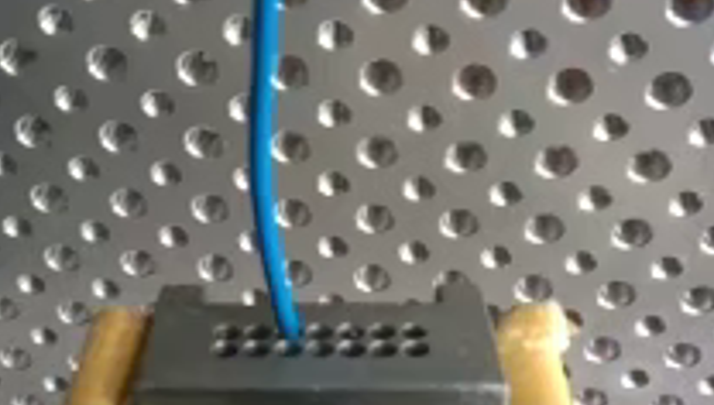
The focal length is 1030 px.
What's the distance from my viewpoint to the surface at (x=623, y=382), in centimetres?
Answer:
28 centimetres
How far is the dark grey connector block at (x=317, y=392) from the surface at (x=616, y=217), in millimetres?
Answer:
142 millimetres
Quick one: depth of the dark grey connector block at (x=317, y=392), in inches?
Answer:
5 inches
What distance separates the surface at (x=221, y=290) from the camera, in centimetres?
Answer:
27 centimetres
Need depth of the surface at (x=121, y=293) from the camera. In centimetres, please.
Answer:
27 centimetres
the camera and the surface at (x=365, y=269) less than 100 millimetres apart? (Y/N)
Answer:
N
